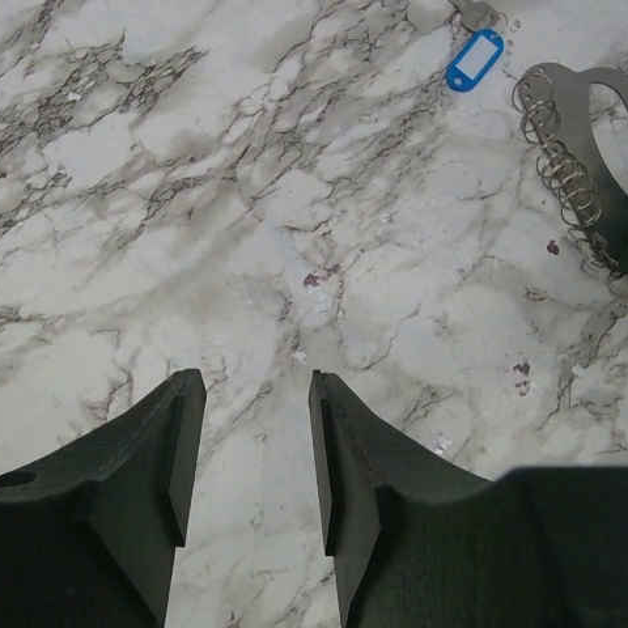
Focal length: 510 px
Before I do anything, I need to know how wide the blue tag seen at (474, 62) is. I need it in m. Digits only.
0.022

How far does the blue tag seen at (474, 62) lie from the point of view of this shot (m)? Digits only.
0.335

